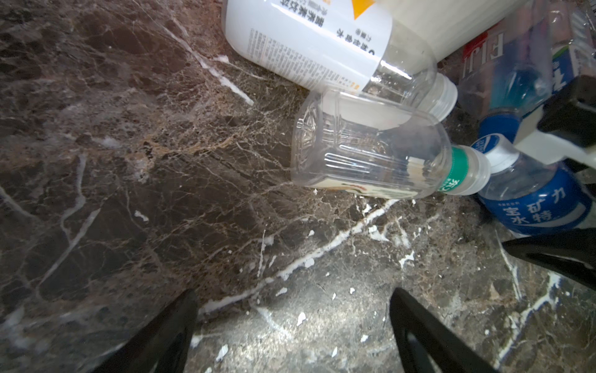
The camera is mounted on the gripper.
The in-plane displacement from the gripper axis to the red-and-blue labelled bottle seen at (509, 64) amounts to 0.211 meters to the right and 0.090 meters up.
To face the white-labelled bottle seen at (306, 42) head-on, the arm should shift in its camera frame up.
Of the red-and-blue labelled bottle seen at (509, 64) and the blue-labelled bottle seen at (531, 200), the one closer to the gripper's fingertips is the blue-labelled bottle.
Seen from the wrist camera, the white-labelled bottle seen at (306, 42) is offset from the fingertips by 0.011 meters to the right.
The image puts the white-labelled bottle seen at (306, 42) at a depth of 0.130 meters.
